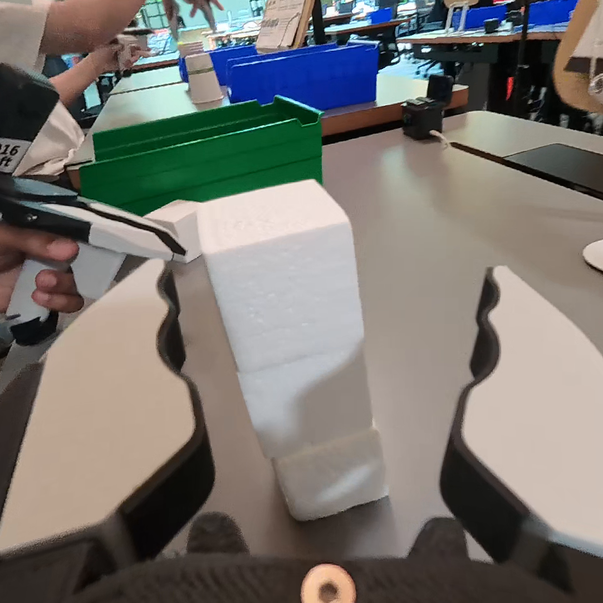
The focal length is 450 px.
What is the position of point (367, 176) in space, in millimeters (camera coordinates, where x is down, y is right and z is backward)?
(-180, 97, -622)

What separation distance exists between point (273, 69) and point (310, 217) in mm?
768

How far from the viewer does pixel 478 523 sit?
0.235 feet

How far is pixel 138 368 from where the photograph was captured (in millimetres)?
89

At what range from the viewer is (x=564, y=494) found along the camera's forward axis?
0.064 m

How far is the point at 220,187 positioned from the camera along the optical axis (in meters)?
0.553

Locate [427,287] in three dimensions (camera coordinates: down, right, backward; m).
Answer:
(-0.014, 0.108, -0.368)

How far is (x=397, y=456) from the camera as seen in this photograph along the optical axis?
240 mm

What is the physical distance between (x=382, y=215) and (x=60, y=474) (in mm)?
471

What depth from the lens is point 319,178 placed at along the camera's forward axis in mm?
575

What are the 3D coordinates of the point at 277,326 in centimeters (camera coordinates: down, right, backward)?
(0.8, -0.7, -15.6)

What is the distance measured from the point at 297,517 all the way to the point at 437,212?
371 mm

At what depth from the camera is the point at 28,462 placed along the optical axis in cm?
7.2

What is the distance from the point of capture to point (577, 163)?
1.766 ft

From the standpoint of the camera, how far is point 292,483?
20.1 cm
